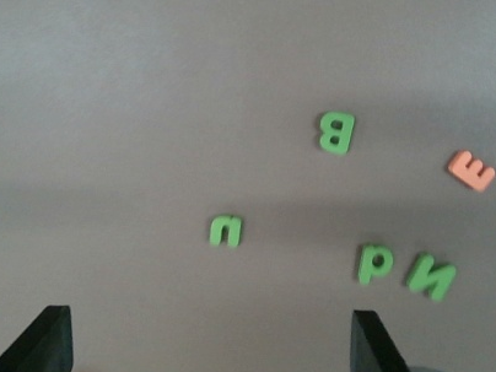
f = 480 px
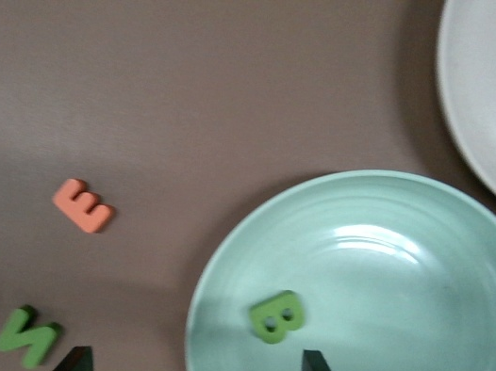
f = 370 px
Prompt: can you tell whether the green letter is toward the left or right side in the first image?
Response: Right.

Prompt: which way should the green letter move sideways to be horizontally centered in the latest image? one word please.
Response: Right.

